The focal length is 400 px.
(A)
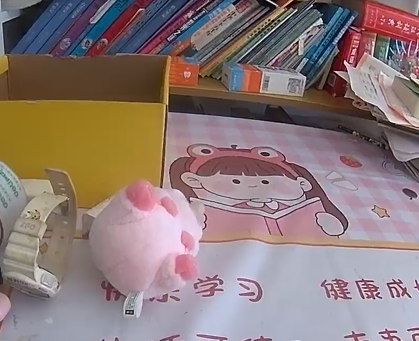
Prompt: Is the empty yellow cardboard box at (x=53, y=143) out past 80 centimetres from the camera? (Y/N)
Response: N

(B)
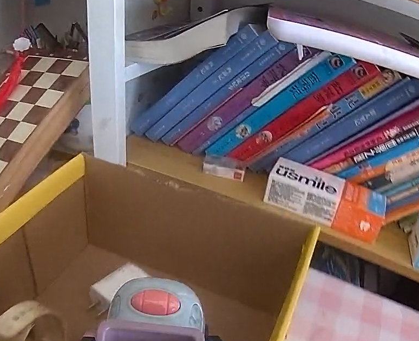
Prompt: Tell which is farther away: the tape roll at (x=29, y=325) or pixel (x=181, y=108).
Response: Pixel (x=181, y=108)

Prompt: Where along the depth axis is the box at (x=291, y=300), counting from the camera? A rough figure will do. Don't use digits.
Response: Twenty-six centimetres

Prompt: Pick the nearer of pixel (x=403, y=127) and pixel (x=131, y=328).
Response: Pixel (x=131, y=328)

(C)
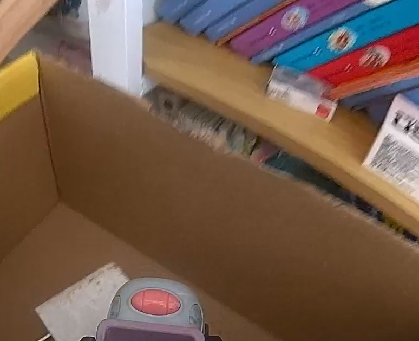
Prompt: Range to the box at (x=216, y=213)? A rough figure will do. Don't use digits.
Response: Eighteen centimetres

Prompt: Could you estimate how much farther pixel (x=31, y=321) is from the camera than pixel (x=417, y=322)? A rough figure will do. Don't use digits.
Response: Six centimetres

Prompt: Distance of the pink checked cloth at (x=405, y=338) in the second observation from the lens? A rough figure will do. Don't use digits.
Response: Thirty-eight centimetres

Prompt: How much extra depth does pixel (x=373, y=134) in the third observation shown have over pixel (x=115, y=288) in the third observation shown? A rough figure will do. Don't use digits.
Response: Ten centimetres

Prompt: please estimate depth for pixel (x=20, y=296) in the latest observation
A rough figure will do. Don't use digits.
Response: Twenty-two centimetres

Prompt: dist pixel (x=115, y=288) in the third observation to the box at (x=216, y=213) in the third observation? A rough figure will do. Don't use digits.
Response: Seven centimetres

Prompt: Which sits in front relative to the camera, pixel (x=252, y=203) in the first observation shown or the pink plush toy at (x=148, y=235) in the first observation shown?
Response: The pink plush toy at (x=148, y=235) in the first observation shown

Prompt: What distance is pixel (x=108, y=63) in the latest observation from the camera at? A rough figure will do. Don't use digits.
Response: Thirty-two centimetres

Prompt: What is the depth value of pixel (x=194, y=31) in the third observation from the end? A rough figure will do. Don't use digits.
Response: Seventy-two centimetres

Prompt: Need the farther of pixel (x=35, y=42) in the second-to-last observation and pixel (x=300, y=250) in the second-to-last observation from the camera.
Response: Pixel (x=35, y=42) in the second-to-last observation

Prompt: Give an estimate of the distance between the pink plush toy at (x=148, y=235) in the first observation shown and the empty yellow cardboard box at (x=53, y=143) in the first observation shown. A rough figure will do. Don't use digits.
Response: Fifteen centimetres

